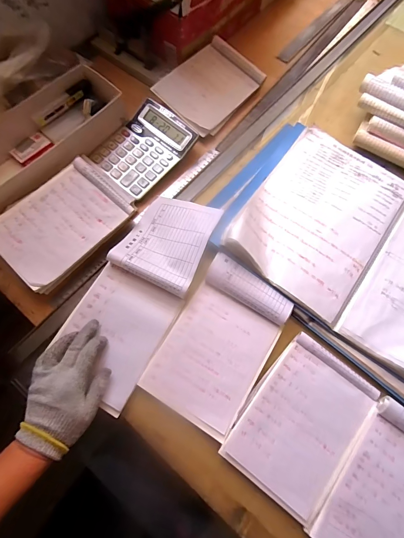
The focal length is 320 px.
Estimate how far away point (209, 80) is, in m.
0.614
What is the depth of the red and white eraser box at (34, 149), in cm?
57.7
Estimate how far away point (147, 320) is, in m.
0.470
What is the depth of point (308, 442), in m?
0.420
